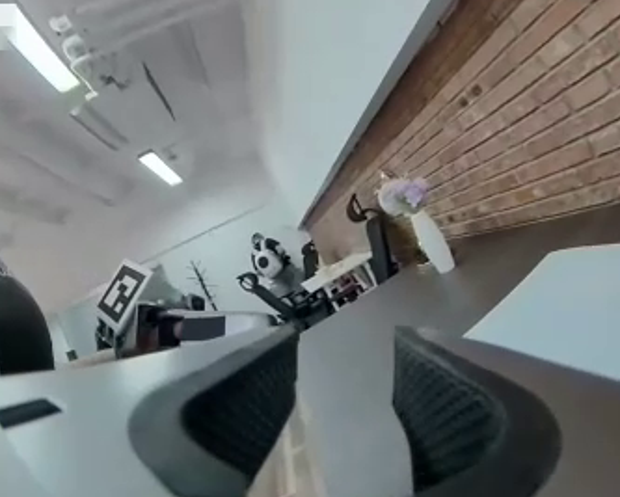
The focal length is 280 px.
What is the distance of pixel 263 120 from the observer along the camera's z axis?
126.66 inches

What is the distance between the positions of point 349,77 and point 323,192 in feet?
5.105

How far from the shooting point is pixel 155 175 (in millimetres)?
4698

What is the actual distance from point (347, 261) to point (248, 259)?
2.777 meters

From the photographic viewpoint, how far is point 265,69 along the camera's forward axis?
7.004 feet

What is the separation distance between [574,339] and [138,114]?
10.663ft

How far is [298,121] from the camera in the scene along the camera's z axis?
6.446 feet

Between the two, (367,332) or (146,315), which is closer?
(146,315)

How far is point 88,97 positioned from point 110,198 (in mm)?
3334

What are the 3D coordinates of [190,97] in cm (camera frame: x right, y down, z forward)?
(-144.3, -170.4, 288.1)

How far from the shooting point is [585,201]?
20.97 inches

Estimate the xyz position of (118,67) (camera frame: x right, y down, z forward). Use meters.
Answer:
(-1.670, -1.423, 1.833)

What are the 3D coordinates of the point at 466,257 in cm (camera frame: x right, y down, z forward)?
(51.9, 4.6, 86.5)

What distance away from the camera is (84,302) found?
4380mm

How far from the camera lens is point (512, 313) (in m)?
0.349

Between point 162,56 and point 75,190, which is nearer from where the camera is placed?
point 162,56

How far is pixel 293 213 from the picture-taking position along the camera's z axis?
15.068 ft

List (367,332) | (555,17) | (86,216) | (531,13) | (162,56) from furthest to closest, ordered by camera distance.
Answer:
(86,216)
(162,56)
(367,332)
(531,13)
(555,17)

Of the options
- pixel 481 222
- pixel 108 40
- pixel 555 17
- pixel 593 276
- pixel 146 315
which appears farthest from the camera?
pixel 108 40

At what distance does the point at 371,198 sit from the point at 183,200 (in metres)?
4.155

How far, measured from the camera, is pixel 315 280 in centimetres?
233.4

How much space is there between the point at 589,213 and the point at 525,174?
0.726 feet

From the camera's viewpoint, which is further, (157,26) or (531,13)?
(157,26)
